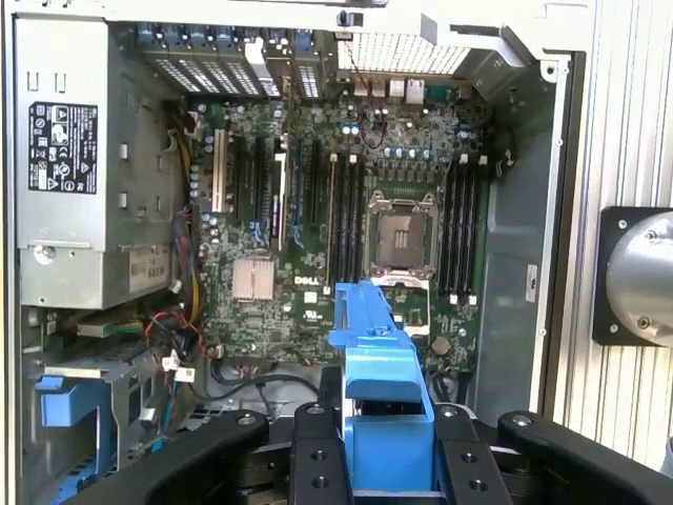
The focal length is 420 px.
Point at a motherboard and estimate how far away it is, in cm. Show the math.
Location: (349, 188)
Edge pixels: (201, 216), (484, 230)
Apparent size = sqrt((484 - 201)^2 + (230 - 216)^2) = 283 px
Physical size ≈ 30.7 cm
Distance from the camera = focal length * physical size / apparent size = 420 * 30.7 / 283 = 45.6 cm
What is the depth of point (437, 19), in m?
0.303
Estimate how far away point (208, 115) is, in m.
0.447
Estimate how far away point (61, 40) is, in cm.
29.6
